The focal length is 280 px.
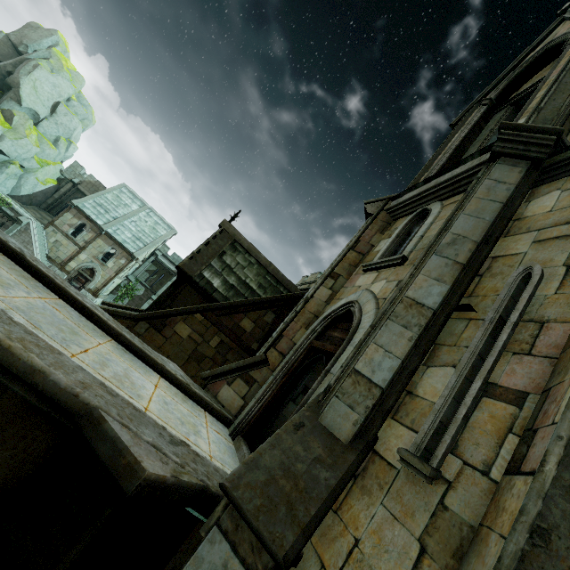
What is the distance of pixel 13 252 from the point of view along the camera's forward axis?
5.64 m

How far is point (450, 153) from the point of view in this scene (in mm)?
9031

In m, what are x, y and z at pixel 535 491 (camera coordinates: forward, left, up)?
(1.82, -1.60, -1.32)

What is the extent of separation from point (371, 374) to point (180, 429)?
10.5 ft

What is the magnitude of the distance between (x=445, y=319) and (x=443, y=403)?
1256 mm

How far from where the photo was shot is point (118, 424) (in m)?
2.97

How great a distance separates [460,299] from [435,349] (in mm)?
843

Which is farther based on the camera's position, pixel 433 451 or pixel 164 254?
pixel 164 254

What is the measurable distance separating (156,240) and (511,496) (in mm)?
37993

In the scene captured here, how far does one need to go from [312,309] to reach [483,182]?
4.61 meters

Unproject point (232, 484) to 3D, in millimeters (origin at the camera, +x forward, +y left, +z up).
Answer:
(3000, 558, -2095)

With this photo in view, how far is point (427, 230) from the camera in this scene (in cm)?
635

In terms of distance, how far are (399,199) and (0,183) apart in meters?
39.3

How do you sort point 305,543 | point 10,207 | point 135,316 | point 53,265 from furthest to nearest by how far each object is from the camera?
point 53,265
point 10,207
point 135,316
point 305,543

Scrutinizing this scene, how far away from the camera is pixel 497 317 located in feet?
12.5

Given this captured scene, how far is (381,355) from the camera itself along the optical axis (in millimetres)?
4023

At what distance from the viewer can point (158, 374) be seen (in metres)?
6.37

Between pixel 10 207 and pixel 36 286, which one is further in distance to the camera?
pixel 10 207

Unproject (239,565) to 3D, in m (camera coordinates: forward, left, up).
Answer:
(2.84, 0.46, -2.80)

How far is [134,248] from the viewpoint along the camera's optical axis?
107ft

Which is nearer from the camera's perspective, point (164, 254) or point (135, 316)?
point (135, 316)

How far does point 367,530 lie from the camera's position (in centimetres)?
314

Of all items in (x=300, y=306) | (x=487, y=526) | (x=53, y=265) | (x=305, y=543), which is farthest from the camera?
(x=53, y=265)
